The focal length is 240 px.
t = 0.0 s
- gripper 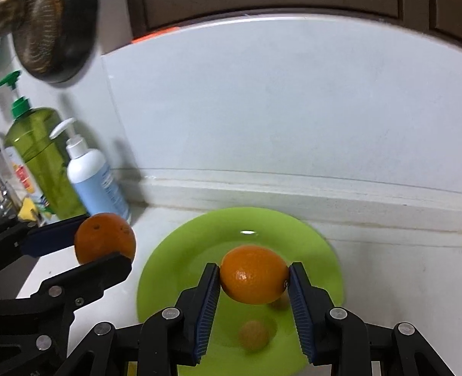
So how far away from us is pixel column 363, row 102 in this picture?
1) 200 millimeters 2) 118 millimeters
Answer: 1
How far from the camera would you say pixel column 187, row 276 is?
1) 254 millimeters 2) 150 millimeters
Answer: 1
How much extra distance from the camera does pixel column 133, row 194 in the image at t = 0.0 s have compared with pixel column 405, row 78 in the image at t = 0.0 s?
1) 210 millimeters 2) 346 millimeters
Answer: 1
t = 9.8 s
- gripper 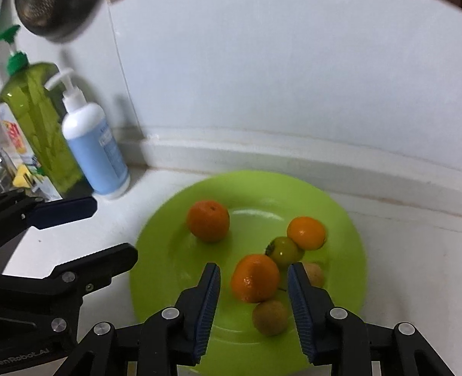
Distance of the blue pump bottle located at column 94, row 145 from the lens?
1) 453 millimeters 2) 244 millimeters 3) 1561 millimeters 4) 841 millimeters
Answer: 2
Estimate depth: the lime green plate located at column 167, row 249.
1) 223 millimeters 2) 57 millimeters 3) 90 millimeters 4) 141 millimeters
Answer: 1
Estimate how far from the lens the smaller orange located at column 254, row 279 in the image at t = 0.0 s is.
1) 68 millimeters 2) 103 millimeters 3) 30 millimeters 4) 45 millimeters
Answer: 2
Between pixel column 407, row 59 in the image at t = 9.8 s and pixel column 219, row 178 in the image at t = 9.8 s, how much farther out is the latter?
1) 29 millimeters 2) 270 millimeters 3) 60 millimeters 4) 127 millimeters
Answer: 4
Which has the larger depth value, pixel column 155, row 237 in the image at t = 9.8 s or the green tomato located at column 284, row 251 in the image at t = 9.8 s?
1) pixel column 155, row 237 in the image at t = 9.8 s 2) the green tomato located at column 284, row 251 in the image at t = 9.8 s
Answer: 1
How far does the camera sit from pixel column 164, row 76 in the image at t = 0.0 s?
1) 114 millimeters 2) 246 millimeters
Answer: 2
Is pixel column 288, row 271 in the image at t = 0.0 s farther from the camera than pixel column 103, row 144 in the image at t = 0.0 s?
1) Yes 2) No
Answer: 2
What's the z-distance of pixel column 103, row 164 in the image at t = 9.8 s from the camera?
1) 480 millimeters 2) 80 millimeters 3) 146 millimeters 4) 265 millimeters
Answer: 4
